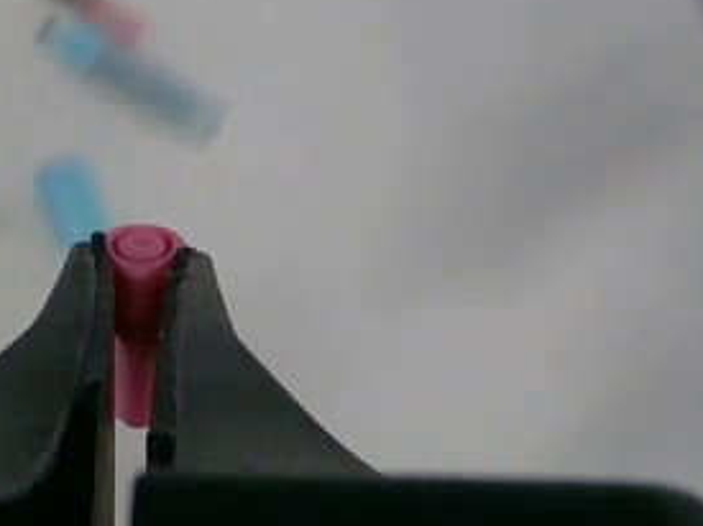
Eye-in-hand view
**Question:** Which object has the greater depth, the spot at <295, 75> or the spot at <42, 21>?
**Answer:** spot at <295, 75>

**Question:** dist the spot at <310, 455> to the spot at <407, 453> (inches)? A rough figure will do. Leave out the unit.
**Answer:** 18

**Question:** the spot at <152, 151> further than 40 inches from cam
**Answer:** no

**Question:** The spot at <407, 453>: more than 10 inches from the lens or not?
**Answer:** yes

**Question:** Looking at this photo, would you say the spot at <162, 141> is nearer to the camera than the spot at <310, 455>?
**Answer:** no

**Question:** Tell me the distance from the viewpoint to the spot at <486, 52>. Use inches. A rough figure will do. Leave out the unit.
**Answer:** 24

